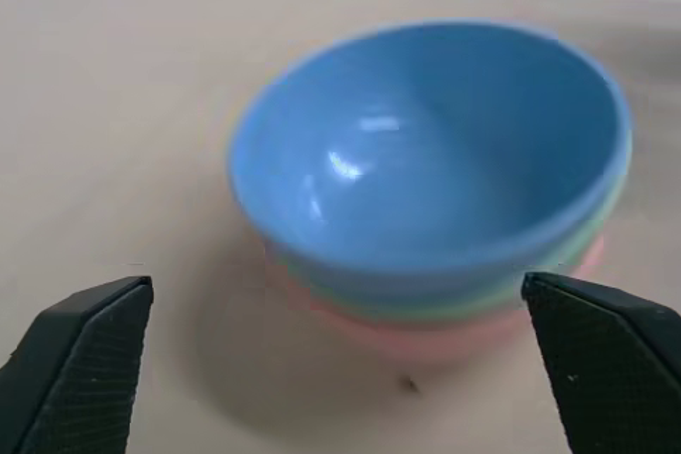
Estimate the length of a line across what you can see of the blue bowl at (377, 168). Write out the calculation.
True span: about 14.1 cm
Edge pixels: (235, 197), (629, 119)
Apparent span = sqrt((629 - 235)^2 + (197 - 119)^2) = 402 px
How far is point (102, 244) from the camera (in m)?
0.306
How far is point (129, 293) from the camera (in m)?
0.091
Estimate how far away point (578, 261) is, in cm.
21.3
